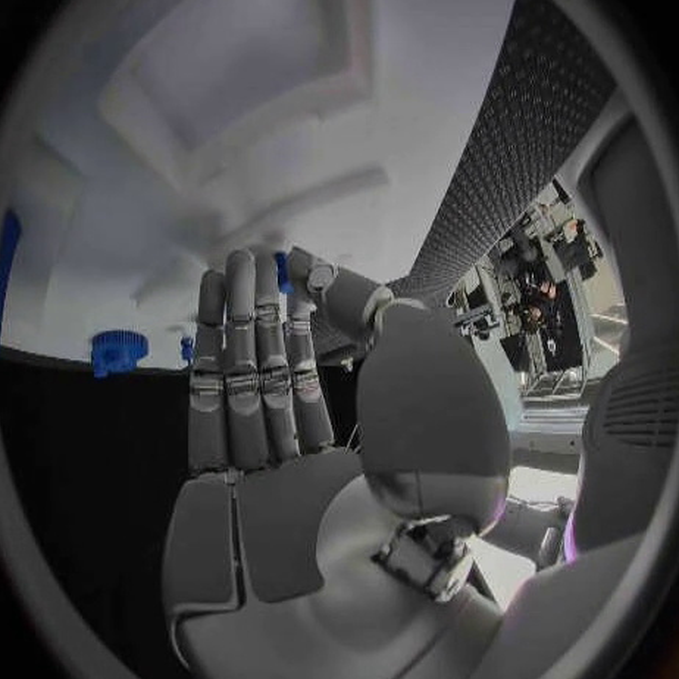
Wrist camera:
Q: How far back from the lens is the spot at pixel (x=254, y=141), in mm?
A: 55
Q: What is the distance between the camera and the spot at pixel (x=385, y=265), in mm?
A: 192
Q: Say the depth of the spot at pixel (x=365, y=184). I need it in mm.
A: 92
